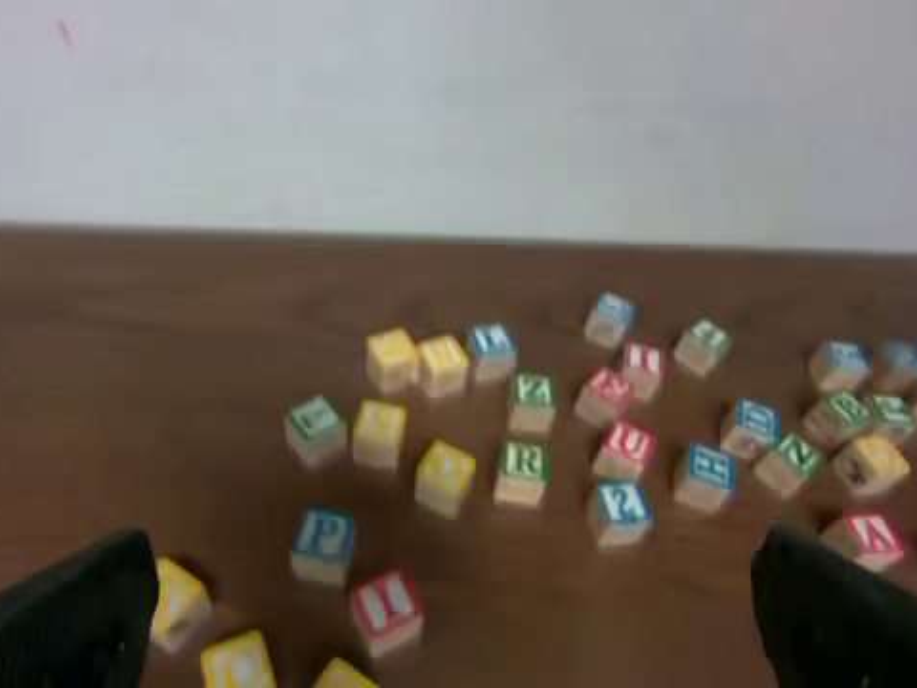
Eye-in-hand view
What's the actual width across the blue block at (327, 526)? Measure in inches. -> I'd put it at 1.2 in.
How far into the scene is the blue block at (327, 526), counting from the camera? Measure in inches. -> About 13.9 in from the camera.
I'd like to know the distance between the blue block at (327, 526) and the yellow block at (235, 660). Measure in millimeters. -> 81 mm or so.
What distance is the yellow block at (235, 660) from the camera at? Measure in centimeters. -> I'd say 30.1 cm.
